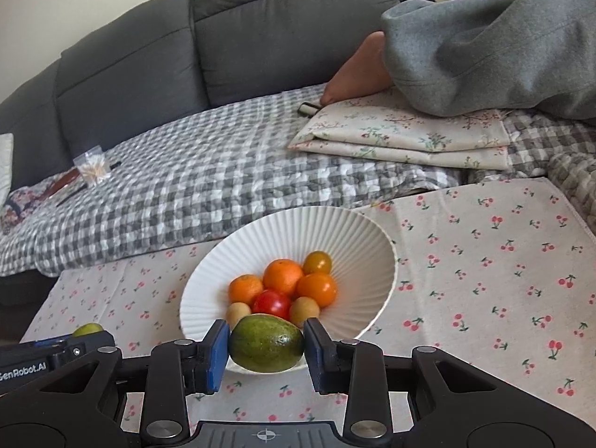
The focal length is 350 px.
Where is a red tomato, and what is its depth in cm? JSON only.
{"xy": [270, 303], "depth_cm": 31.2}
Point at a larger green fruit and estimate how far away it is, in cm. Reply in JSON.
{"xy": [267, 343], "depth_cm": 12.6}
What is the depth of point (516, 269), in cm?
26.7
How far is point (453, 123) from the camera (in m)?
0.421
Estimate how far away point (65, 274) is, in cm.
57.9
